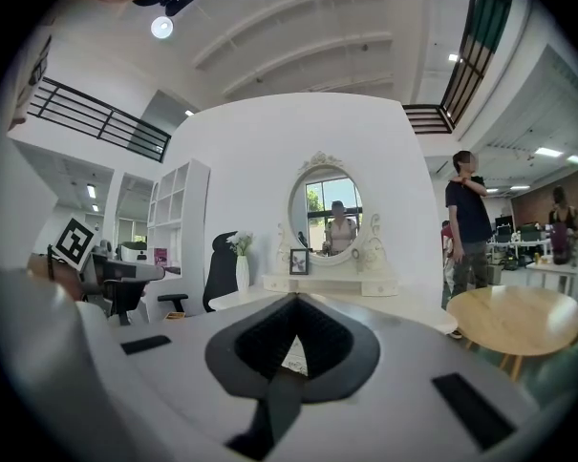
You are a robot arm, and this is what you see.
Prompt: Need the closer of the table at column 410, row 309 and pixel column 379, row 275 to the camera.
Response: It's the table at column 410, row 309.

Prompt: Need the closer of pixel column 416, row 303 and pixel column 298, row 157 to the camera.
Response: It's pixel column 416, row 303.

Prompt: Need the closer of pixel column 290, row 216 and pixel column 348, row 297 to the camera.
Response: It's pixel column 348, row 297.

